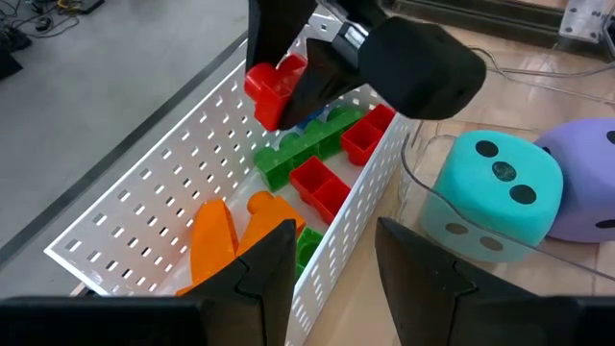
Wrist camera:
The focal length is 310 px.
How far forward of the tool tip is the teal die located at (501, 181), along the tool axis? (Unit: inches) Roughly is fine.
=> 5 in more.
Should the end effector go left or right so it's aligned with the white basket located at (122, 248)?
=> Easy: left.
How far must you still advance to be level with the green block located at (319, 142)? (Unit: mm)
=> 221 mm along the approach axis.
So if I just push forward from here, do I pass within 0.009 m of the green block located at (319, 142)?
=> No
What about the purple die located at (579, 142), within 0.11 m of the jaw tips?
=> No
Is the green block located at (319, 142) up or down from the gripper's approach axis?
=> In the tool frame, the vertical direction toward the green block located at (319, 142) is down.
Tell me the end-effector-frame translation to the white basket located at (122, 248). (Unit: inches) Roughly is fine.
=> It's 6 in to the left, 3 in down and 4 in forward.
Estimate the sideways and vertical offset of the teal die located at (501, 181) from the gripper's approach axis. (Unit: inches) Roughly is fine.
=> The sideways and vertical offset from the gripper's axis to the teal die located at (501, 181) is 5 in to the right and 1 in down.
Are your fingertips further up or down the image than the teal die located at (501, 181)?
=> In the image, the fingertips appear further down.
